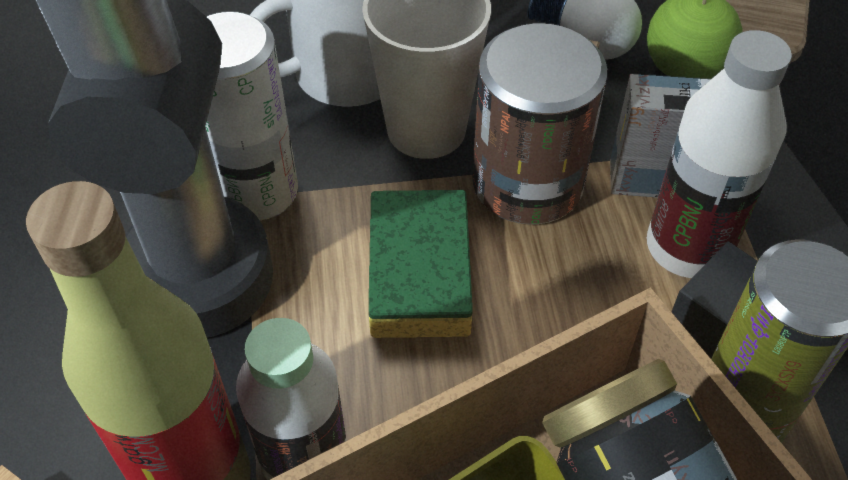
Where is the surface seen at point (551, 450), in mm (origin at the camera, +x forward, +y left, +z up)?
(532, -70, -115)

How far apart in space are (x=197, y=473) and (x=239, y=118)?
20.1 centimetres

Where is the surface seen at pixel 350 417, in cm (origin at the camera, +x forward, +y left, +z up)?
(54.7, 4.1, -10.0)

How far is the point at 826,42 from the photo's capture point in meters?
2.112

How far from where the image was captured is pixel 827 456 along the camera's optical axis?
533mm

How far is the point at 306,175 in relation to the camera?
65.3 cm

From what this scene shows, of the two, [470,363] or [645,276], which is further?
[645,276]

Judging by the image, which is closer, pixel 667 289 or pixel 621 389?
pixel 621 389

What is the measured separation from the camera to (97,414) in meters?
0.404

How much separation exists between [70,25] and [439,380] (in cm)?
27.9

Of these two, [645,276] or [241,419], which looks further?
[645,276]

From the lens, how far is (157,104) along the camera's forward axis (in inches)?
16.92

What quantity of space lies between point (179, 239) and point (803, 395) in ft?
1.084

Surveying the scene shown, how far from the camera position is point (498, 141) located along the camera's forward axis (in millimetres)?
574

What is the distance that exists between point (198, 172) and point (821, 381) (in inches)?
12.83

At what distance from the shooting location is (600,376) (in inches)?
21.62

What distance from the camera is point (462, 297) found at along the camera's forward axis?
1.842ft
